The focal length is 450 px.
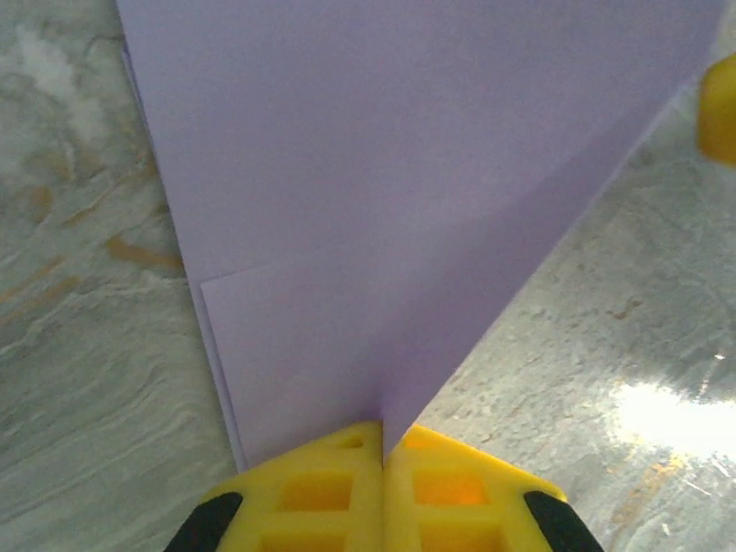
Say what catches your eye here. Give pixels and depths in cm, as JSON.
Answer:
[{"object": "bench", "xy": [93, 346], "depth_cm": 7.3}]

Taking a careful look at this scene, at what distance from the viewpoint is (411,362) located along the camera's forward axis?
0.102 metres

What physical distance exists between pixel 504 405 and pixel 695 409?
0.314ft

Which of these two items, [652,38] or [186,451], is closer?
[186,451]

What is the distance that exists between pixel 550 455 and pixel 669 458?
0.064 meters

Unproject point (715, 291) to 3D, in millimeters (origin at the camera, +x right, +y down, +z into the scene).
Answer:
(122, 5, 158)

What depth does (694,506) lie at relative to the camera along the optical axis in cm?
17.0

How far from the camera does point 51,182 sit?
0.221 feet

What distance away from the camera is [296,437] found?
0.090 m

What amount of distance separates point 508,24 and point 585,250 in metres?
0.061

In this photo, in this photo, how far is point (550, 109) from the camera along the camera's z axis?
11.2 centimetres

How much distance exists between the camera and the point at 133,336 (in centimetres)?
7.5

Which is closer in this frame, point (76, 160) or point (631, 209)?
point (76, 160)

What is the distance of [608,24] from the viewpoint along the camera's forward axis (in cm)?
11.8

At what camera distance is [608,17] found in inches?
4.62

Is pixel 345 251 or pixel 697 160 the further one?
pixel 697 160

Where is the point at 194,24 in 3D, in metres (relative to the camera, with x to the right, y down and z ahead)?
(-0.029, -0.041, 0.073)

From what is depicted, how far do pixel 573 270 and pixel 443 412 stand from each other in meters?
0.053
